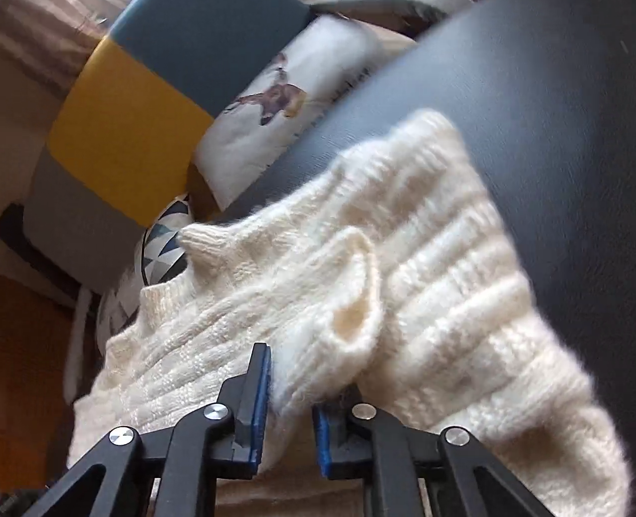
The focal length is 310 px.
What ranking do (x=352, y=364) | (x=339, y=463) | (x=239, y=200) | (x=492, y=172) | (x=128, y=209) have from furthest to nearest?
(x=128, y=209), (x=239, y=200), (x=492, y=172), (x=352, y=364), (x=339, y=463)

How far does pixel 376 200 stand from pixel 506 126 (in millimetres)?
94

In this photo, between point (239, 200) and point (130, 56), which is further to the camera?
point (130, 56)

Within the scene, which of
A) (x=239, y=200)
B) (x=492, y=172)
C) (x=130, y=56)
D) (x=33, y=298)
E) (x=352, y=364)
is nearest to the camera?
(x=352, y=364)

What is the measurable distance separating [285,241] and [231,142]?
0.474 m

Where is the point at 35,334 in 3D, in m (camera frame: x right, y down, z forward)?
(-1.310, 0.347, 0.952)

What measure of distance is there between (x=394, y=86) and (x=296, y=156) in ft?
0.347

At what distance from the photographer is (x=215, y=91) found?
643 millimetres

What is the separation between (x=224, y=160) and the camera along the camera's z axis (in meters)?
0.569

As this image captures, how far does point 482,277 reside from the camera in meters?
0.108

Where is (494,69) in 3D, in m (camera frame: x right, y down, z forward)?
(0.128, -0.132, 0.161)

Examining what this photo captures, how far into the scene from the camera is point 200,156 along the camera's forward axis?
0.635 meters

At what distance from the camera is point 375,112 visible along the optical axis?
0.725 feet

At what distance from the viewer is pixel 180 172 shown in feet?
2.421

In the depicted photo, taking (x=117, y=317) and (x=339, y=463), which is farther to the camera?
(x=117, y=317)

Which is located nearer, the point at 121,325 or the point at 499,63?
the point at 499,63

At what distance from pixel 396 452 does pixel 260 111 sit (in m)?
0.587

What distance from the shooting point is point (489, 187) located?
0.138 m

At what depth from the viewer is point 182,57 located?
57.6cm

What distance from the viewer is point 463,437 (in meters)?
0.065

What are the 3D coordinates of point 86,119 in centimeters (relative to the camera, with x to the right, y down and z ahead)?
(-60.3, -38.4, 58.8)

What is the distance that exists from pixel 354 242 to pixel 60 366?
1548mm

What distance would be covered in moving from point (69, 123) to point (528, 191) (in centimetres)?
96.1
